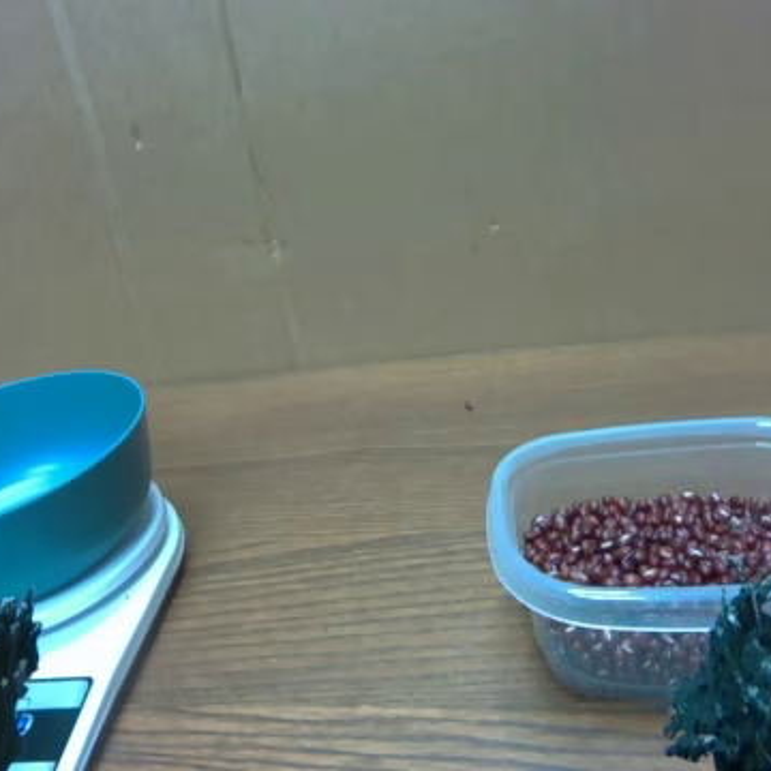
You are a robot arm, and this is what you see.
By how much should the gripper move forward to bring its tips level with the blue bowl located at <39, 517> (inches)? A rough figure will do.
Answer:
7
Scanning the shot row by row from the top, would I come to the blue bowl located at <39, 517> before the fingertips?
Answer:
yes
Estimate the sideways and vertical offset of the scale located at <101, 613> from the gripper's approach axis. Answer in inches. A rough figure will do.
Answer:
5 to the left; 7 down
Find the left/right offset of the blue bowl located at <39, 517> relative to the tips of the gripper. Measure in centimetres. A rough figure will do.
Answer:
15 to the left
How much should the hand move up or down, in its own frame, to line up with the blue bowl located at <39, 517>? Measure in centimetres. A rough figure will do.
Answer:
11 down
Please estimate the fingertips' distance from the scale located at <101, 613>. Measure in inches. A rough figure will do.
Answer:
12
